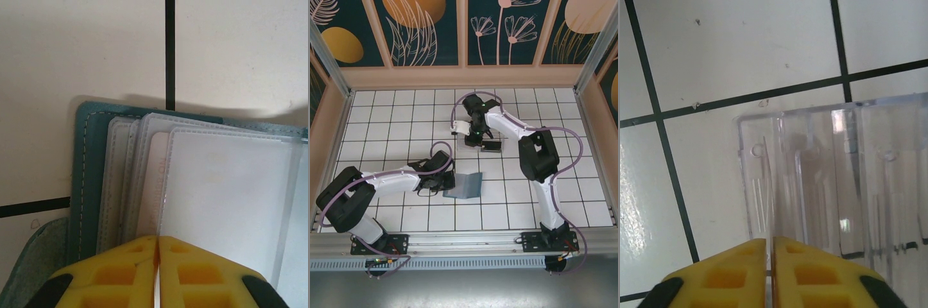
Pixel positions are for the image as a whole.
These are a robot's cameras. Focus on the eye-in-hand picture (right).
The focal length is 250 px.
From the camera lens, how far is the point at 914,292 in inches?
6.06

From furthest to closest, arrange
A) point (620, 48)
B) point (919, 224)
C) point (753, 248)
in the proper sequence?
point (919, 224) > point (620, 48) > point (753, 248)

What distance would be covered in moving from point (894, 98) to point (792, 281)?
11.3cm

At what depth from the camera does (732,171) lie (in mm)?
138

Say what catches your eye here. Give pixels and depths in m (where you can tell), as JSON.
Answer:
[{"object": "clear plastic tray", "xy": [879, 167]}, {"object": "thin pale credit card", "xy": [768, 186], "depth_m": 0.139}]

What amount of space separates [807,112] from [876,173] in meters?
0.05

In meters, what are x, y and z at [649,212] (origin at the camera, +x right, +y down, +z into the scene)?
(-0.070, 0.033, 0.139)

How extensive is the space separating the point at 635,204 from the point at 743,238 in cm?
6.4

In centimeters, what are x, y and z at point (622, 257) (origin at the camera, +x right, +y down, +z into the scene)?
(-8.8, 6.0, 14.2)

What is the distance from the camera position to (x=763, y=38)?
0.13m

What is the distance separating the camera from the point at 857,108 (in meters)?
0.14

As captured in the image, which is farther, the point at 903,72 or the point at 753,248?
the point at 903,72

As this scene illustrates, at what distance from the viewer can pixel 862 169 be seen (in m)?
0.14

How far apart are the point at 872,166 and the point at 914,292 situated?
0.277 feet

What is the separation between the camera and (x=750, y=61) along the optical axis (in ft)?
0.43

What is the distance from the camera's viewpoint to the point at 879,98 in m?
0.14

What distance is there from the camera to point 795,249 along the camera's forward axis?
0.08 m
